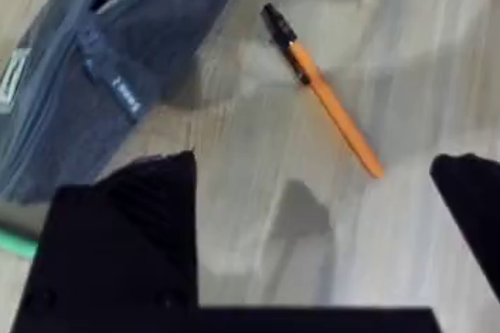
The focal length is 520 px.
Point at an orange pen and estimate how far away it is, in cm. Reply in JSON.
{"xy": [308, 72], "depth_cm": 36.6}
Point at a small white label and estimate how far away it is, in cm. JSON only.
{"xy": [2, 101], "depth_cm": 27.6}
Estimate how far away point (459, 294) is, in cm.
36.1
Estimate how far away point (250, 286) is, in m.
0.330
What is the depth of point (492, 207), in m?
0.160
